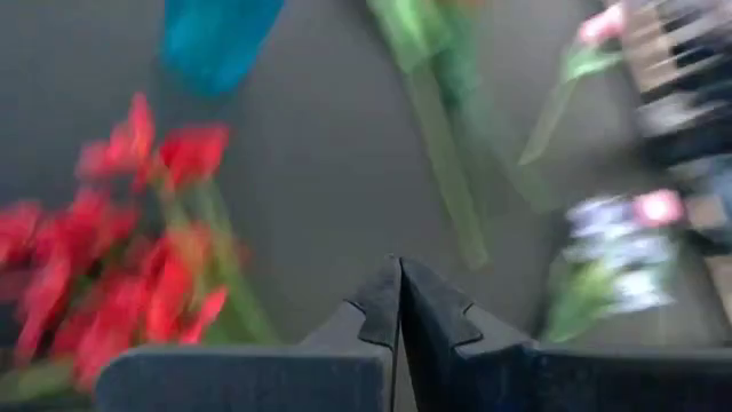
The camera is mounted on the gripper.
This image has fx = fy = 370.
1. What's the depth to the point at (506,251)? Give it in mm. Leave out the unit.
339
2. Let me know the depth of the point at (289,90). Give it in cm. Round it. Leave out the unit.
25
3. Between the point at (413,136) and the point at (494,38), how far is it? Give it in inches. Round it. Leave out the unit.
7
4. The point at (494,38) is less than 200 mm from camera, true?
No
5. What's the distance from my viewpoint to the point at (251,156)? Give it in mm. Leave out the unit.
229
